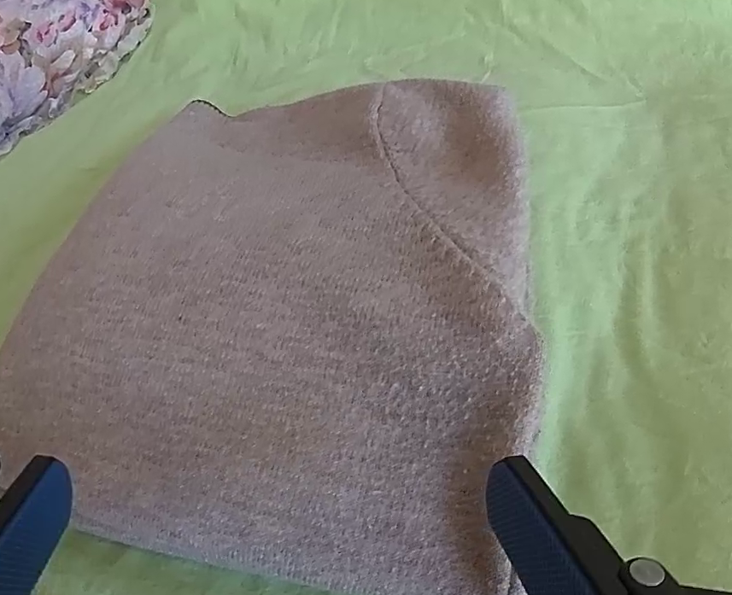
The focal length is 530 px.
the surface at column 628, row 34 distance to camera = 38.5 cm.
nearest to cam (the sheet seen at column 711, row 262|the surface at column 320, row 288) = The surface at column 320, row 288.
distance from camera to the sweater seen at column 284, row 330 = 17.9 cm.
the surface at column 80, row 368 z-depth = 17.3 cm.
